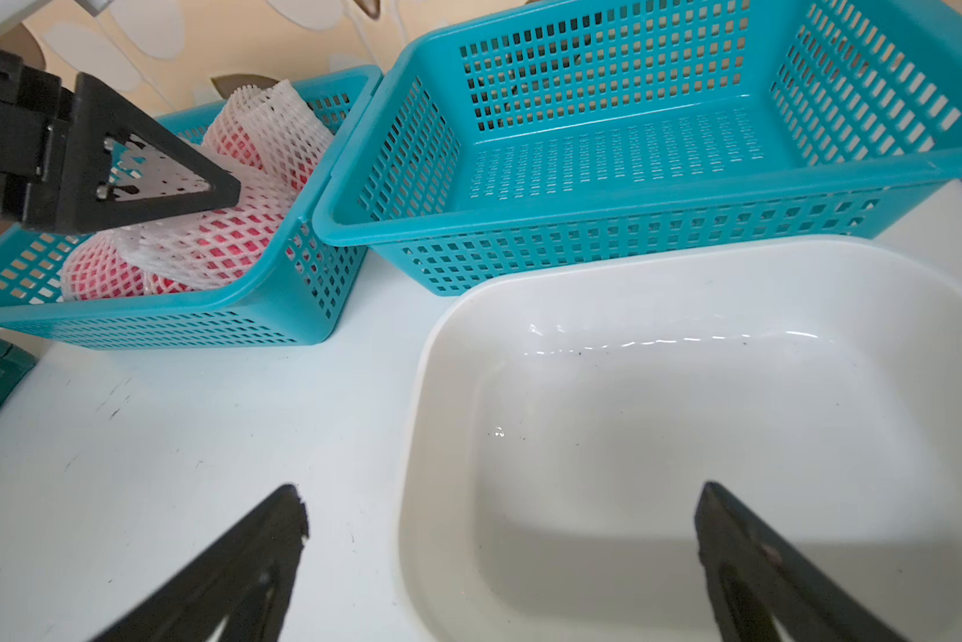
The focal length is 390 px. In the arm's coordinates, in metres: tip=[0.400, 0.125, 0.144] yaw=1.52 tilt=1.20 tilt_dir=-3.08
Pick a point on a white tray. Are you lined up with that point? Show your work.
White tray: pixel (801, 370)
Going straight down, the gripper lands at: (566, 584)
Offset right in the image ~ 0.138 m
Offset up in the image ~ 0.087 m
Image right, in the arm's axes = (cos(yaw), sin(yaw)) = (cos(1.52), sin(1.52)) = (0.051, 0.999)
Image up, in the arm's axes = (-sin(yaw), cos(yaw)) = (-0.999, 0.051)
Move = offset right * image right + offset up * image up = 0.138 * (0.051, 0.999) + 0.087 * (-0.999, 0.051) = (-0.080, 0.142) m
Goal = tip + move = (0.400, 0.125) + (-0.080, 0.142) = (0.320, 0.267) m
Distance to move = sqrt((-0.080)**2 + 0.142**2) = 0.163 m
Lined up (within 0.02 m)? 0.163 >= 0.02, so no
